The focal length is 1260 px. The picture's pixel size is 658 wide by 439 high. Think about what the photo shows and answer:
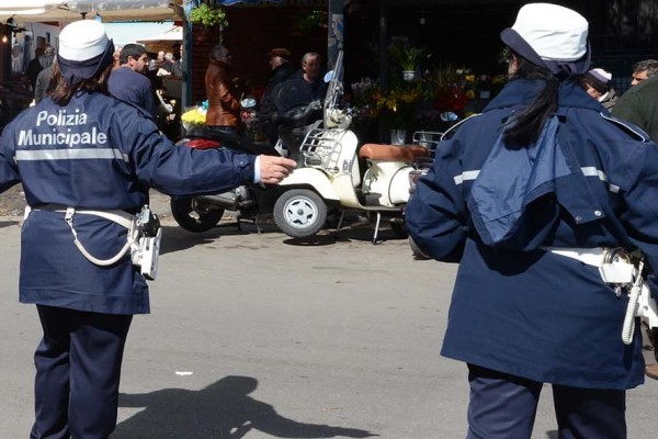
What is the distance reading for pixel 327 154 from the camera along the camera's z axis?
11328mm

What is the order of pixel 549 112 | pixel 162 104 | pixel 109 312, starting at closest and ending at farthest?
pixel 549 112
pixel 109 312
pixel 162 104

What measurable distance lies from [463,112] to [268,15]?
493 cm

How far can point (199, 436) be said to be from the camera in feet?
18.7

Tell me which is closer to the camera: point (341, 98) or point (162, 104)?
point (341, 98)

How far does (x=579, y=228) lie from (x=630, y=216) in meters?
0.16

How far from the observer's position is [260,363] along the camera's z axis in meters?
7.14

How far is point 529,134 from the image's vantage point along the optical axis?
3.73 m

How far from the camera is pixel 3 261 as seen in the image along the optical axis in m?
10.7

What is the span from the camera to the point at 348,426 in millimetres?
5914

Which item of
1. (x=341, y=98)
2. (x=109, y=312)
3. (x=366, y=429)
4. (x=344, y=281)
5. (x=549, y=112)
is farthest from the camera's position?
(x=341, y=98)

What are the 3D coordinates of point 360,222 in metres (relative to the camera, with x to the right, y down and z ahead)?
(0.32, 0.03, 12.91)

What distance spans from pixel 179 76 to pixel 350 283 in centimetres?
1281

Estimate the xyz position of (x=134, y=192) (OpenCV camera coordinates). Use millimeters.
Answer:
(-731, -101, 4738)

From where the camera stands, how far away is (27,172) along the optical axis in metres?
4.71

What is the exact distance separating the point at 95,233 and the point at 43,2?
49.3 feet

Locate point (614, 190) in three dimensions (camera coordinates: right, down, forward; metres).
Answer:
(0.86, -0.09, 3.78)

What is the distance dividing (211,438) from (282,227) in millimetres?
5753

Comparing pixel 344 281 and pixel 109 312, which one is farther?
pixel 344 281

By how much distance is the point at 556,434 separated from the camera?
230 inches

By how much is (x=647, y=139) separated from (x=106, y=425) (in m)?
2.30

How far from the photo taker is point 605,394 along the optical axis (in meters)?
3.90

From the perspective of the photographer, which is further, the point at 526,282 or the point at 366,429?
the point at 366,429
